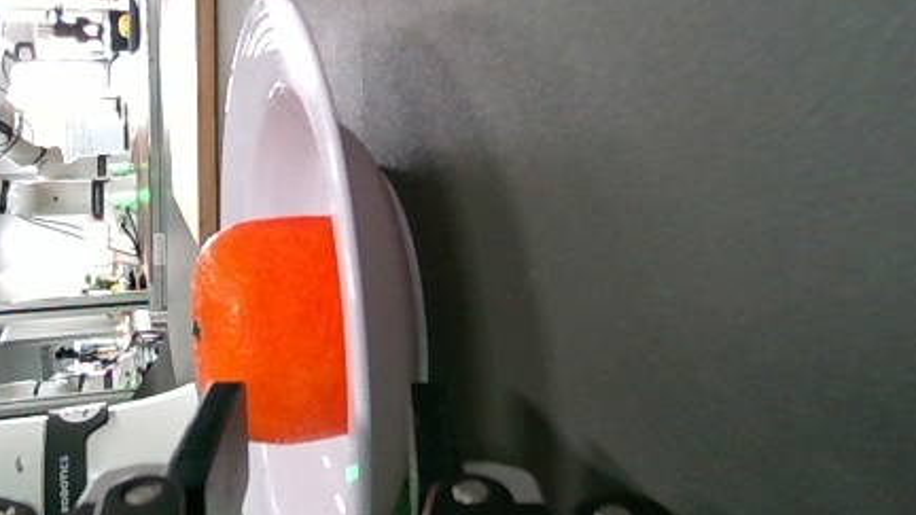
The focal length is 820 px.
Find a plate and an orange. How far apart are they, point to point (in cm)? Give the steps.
Plate: at (319, 496), depth ≈ 27.5 cm
Orange: at (266, 274), depth ≈ 20.0 cm
Gap across the image ≈ 8.7 cm
Depth gap = 27.5 - 20.0 = 7.5 cm
Distance = √(gap across the image² + depth gap²) = √(8.7² + 7.5²) = 11.5 cm
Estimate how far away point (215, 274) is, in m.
0.205
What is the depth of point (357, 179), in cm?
18.4
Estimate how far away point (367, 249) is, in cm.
17.4
